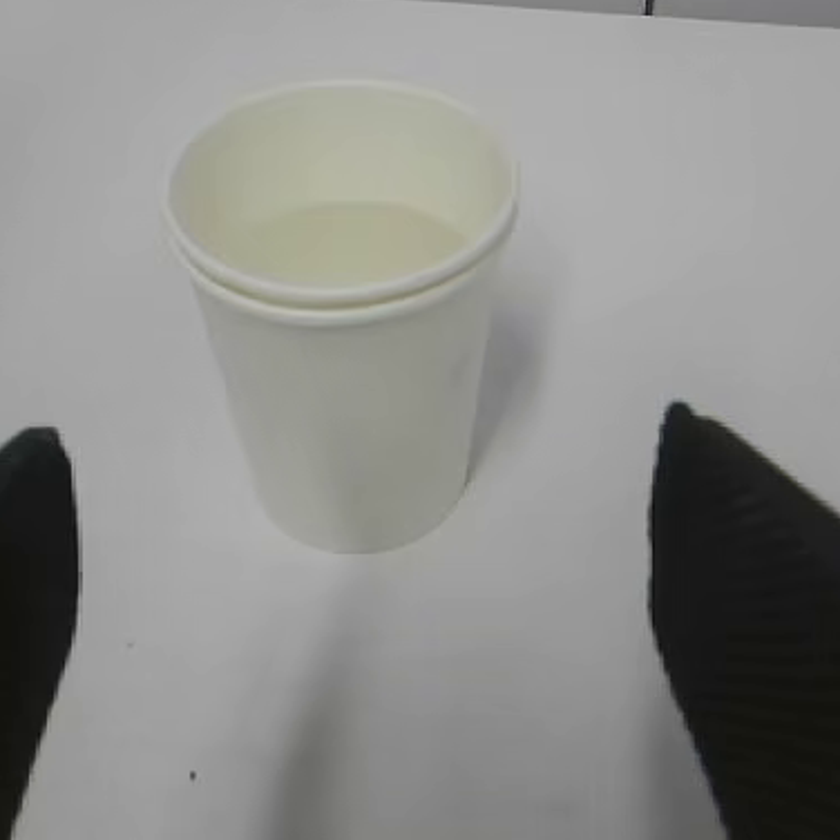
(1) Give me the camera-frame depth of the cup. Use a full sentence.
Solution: The cup lies at roughly 25.5 centimetres from the camera.
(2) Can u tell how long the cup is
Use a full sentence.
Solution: The overall length of the cup works out to 10.5 centimetres.
